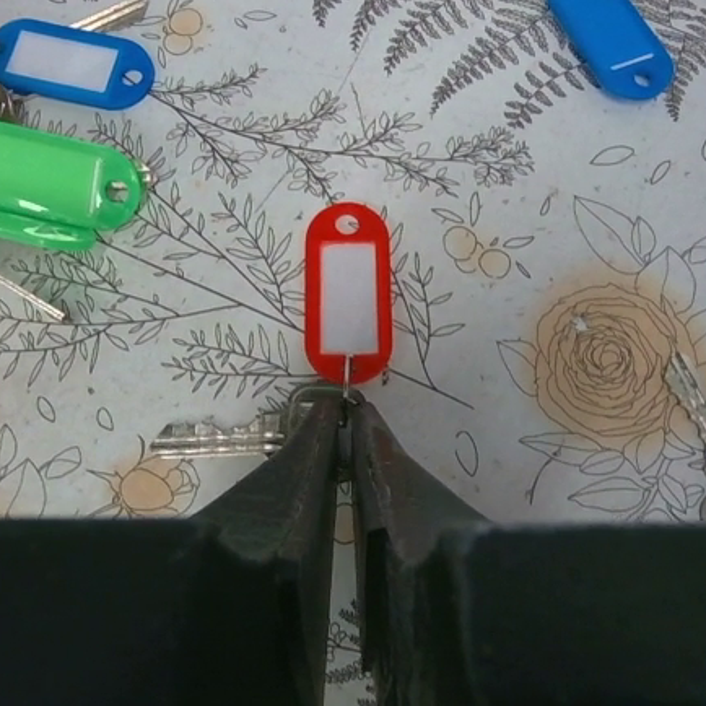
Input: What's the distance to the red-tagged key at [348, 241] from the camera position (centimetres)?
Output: About 16.6 cm.
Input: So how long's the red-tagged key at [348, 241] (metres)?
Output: About 0.042 m.
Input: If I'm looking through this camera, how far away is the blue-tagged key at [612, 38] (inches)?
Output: About 6.9 in.
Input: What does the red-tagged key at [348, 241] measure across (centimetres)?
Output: About 2.1 cm.
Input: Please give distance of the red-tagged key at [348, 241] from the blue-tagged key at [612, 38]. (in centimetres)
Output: About 9.4 cm.
